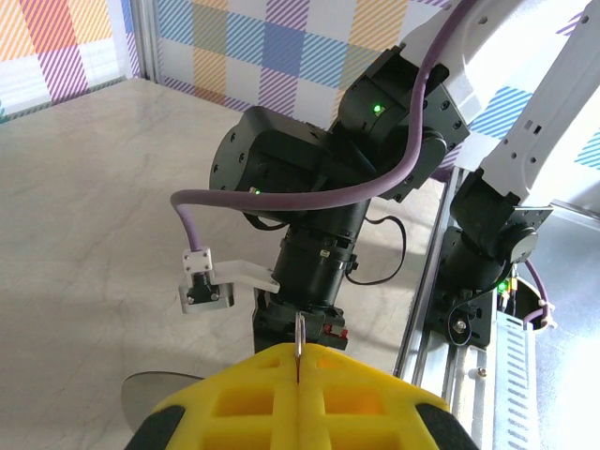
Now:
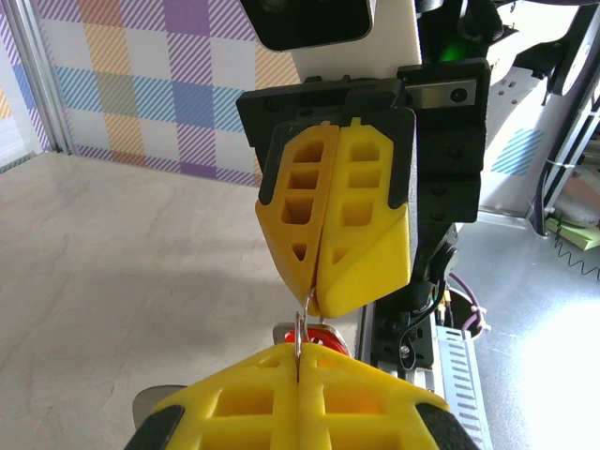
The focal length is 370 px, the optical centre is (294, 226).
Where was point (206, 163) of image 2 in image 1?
[283, 112]
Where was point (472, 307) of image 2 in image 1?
[540, 302]
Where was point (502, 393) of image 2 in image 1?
[559, 391]
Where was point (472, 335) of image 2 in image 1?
[535, 328]
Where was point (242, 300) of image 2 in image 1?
hidden
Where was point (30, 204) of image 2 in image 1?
[118, 122]
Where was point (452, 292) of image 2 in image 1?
[520, 282]
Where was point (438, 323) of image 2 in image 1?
[499, 309]
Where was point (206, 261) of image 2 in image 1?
hidden
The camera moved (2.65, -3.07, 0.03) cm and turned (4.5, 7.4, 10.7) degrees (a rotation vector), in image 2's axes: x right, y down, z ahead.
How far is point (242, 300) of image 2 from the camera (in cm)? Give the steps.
In image 1: hidden, so can't triangulate
Depth ≈ 48.2 cm
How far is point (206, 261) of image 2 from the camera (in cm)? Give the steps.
In image 1: hidden, so can't triangulate
Depth ≈ 54.1 cm
